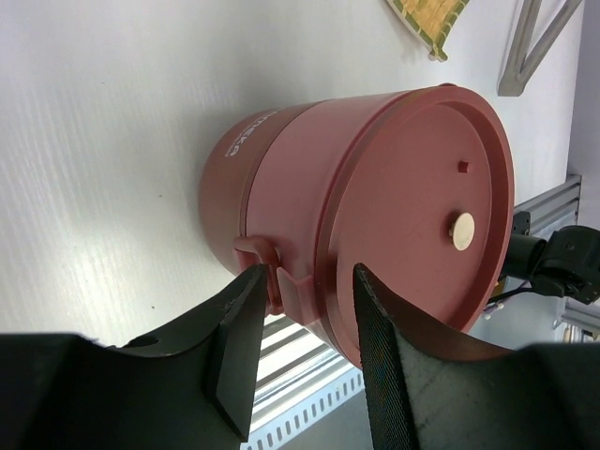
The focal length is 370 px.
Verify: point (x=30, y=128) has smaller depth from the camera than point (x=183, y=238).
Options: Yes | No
Yes
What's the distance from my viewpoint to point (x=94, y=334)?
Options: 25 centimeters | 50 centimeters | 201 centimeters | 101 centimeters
25 centimeters
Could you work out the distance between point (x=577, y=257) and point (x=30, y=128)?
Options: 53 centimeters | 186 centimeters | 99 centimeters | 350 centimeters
53 centimeters
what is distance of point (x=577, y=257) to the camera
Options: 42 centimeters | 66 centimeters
42 centimeters
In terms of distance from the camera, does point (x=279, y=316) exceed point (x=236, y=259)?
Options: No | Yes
Yes
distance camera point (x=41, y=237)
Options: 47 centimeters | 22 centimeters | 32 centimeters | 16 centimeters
22 centimeters
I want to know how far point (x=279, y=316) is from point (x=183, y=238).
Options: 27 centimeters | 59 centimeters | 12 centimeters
12 centimeters
